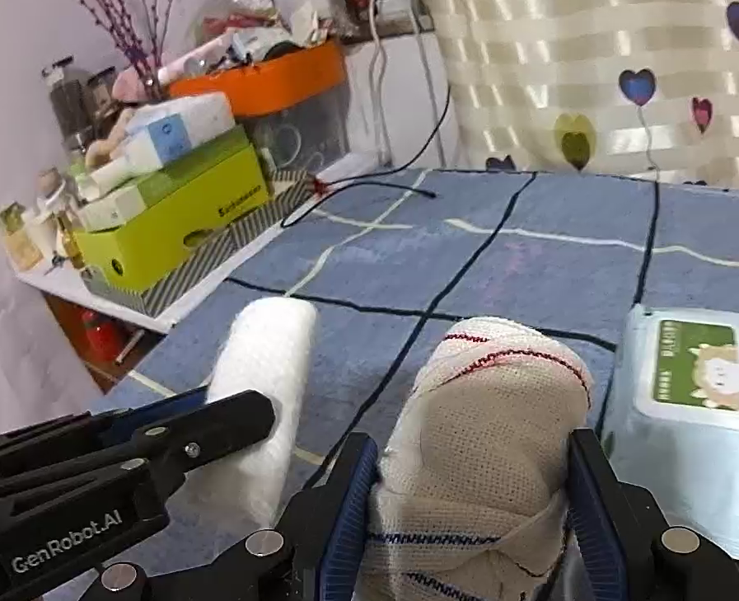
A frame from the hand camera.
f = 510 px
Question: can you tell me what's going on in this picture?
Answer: a black gripper is holding a rolled beige cloth over a bed with a blue checked cover, with a white roll and a pale blue pack nearby and a cluttered white table behind.

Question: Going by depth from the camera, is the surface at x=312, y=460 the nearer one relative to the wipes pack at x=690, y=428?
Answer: No.

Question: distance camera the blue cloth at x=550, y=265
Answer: About 17.5 in.

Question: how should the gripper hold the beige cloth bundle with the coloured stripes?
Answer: squeeze it gently from both sides, just firmly enough that the soft fabric doesn't slip or come undone.

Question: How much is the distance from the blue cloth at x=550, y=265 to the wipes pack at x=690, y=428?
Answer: About 10.6 in.

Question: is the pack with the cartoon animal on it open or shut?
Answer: its lid looks shut.

